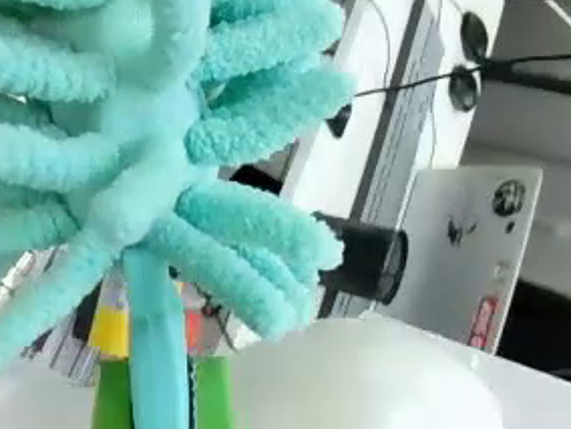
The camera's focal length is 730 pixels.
(1) Tell me the distance between the camera and the point at column 13, row 29. Give it in m.
Solution: 0.101 m
(2) Checking: how far is the point at column 133, row 21 from my camera right now in m?
Solution: 0.103 m
(3) Checking: how far is the point at column 73, row 284 from my camera right now in m?
Solution: 0.117 m
(4) What's the camera depth reading for the point at column 246, row 37 in m?
Solution: 0.117 m
